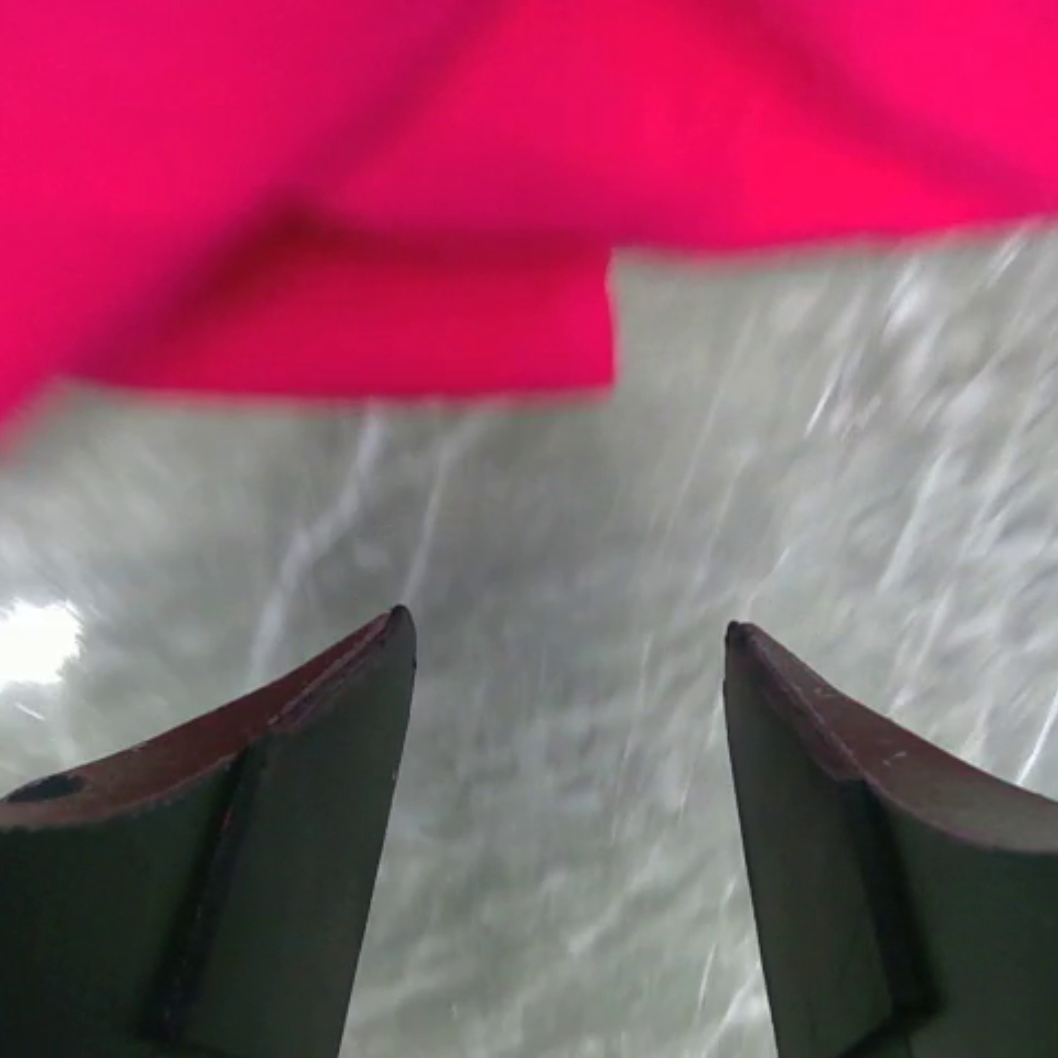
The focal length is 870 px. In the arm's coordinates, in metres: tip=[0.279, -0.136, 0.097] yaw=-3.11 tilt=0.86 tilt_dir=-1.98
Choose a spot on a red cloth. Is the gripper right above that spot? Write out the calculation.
Red cloth: at (499, 170)
Going straight down, the gripper lands at: (440, 566)
Offset right in the image ≈ 0.003 m
Offset up in the image ≈ 0.088 m
Image right, in the arm's axes = (cos(yaw), sin(yaw)) = (cos(-3.11), sin(-3.11)) = (-1.000, -0.032)
Image up, in the arm's axes = (-sin(yaw), cos(yaw)) = (0.032, -1.000)
Move = offset right × image right + offset up × image up = 0.003 × (-1.000, -0.032) + 0.088 × (0.032, -1.000) = (0.000, -0.088) m
Goal = tip + move = (0.279, -0.136) + (0.000, -0.088) = (0.279, -0.224) m
Length of the move = √(0.000² + (-0.088)²) = 0.088 m
Lined up (within 0.02 m)? 0.088 ≥ 0.02, so no
